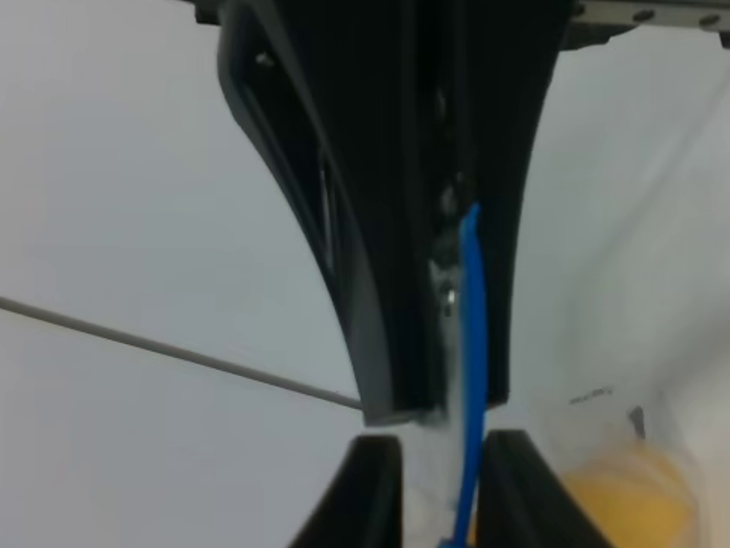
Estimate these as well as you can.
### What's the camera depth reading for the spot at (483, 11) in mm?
Roughly 138 millimetres.

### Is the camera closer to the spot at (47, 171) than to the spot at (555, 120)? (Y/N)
N.

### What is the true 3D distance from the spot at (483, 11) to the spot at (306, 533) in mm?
Roughly 82 millimetres.

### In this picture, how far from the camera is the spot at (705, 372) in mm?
Roughly 298 millimetres.

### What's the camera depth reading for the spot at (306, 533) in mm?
Roughly 95 millimetres.

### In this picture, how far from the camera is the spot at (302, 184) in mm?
Roughly 163 millimetres.

